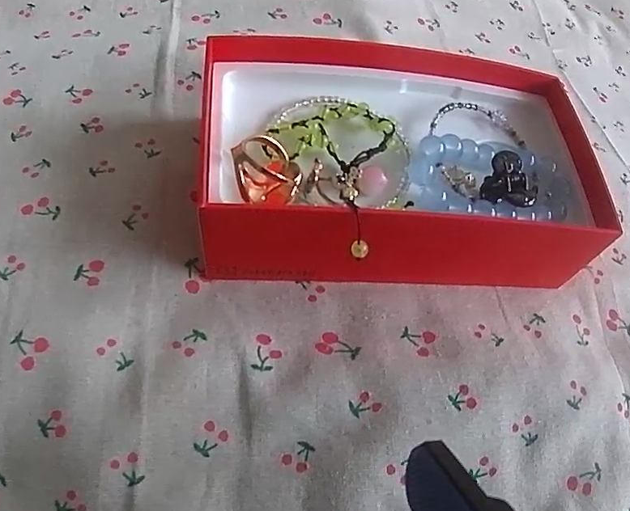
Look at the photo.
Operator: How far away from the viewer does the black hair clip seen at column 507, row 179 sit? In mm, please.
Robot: 197 mm
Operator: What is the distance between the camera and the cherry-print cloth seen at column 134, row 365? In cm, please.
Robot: 17.3 cm
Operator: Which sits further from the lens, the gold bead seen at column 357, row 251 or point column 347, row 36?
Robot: point column 347, row 36
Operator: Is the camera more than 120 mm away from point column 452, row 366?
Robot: yes
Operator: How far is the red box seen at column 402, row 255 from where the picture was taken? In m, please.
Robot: 0.197 m
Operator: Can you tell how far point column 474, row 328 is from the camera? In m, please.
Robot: 0.208 m
